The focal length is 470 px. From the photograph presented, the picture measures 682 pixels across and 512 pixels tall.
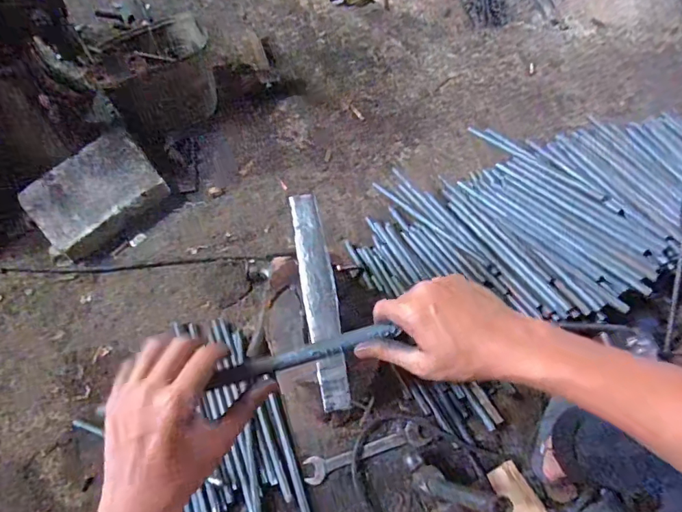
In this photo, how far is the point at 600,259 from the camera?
2.892ft

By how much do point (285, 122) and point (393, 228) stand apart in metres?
0.477

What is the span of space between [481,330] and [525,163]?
0.779 m

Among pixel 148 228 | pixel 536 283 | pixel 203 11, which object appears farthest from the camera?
pixel 203 11

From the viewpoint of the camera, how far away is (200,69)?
1.180m

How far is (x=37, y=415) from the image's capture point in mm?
884

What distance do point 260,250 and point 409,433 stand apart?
513 millimetres

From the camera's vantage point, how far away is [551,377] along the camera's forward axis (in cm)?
33.7

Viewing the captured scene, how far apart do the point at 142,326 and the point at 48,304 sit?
224mm

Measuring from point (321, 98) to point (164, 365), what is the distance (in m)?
1.108

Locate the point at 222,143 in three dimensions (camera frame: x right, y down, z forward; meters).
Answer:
(-0.301, -0.285, 1.190)

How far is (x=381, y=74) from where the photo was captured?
1386 mm

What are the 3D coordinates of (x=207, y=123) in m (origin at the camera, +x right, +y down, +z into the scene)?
(-0.335, -0.334, 1.182)

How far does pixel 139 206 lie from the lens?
3.511 ft

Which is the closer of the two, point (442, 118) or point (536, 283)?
point (536, 283)

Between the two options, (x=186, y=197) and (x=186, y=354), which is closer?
(x=186, y=354)

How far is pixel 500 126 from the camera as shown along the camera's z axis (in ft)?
4.161

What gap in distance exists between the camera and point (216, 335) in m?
0.957

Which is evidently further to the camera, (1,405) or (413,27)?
(413,27)

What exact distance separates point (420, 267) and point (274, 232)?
360 mm

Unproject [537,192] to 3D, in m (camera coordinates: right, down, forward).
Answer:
(0.410, -0.134, 0.981)

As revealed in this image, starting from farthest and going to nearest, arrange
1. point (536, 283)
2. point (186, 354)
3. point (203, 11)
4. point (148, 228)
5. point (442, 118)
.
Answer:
point (203, 11) → point (442, 118) → point (148, 228) → point (536, 283) → point (186, 354)

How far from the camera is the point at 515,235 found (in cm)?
95.4
